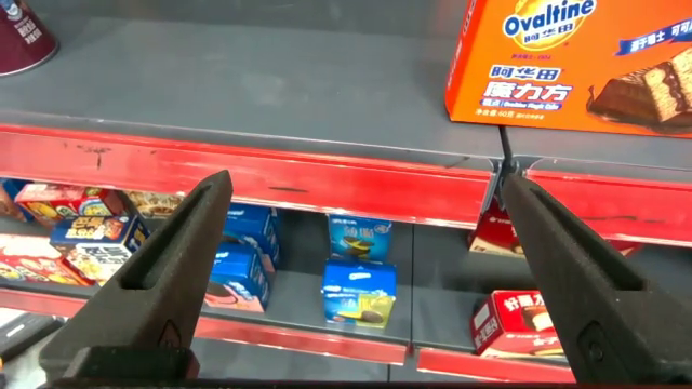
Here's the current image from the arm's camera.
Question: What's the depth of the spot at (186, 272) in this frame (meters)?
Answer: 0.087 meters.

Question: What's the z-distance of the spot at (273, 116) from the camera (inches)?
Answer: 9.6 inches.

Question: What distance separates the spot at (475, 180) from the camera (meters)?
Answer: 0.222 meters.

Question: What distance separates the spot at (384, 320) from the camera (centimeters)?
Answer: 53.7 centimeters.

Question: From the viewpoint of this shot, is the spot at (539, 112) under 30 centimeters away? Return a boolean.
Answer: True

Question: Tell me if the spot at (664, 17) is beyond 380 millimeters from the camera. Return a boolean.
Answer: False

